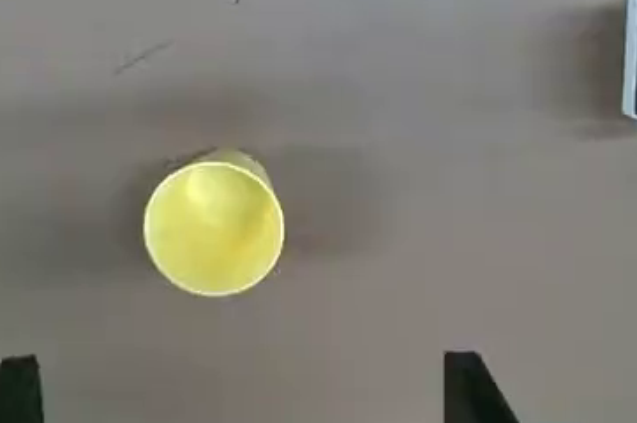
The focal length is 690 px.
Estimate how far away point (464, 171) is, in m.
0.445
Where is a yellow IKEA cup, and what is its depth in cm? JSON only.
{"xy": [216, 215], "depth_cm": 41.5}
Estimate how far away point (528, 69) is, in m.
0.433
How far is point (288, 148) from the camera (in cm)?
44.6
